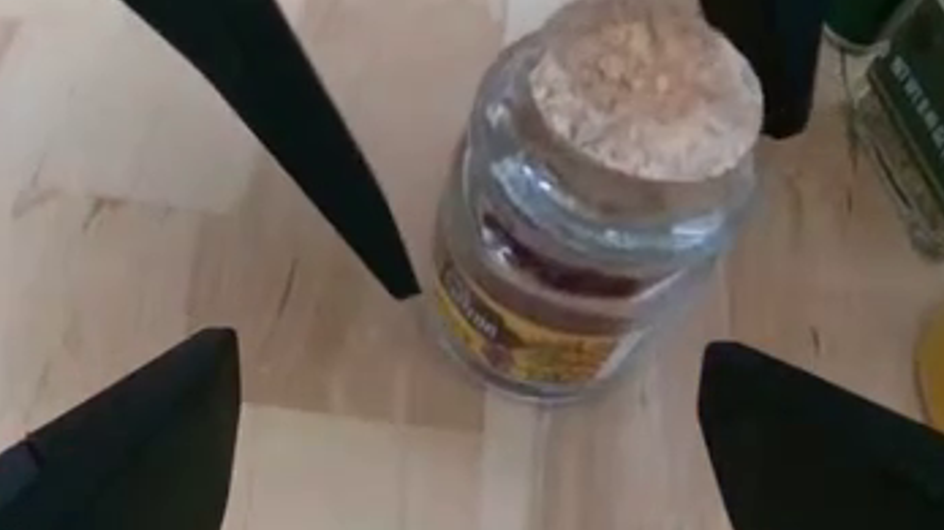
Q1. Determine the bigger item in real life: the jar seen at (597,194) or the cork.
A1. jar

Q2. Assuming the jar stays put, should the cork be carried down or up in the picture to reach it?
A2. down

